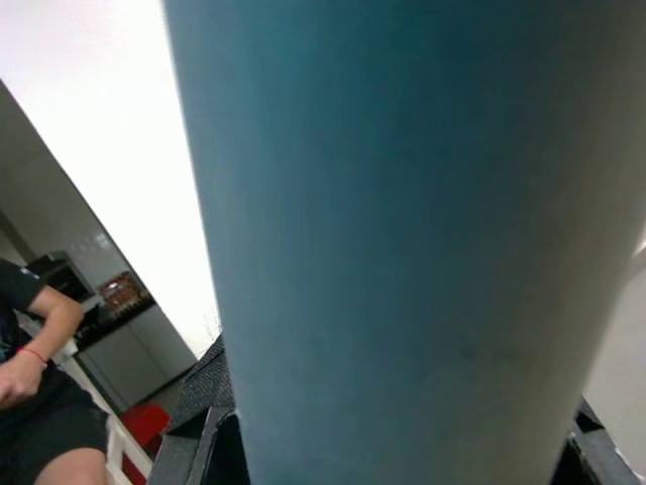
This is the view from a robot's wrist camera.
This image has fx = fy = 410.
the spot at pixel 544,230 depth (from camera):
4.4 centimetres
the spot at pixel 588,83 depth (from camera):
4.0 centimetres
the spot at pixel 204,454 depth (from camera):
6.3 centimetres
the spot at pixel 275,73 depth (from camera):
4.1 centimetres
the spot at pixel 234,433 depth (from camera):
6.8 centimetres
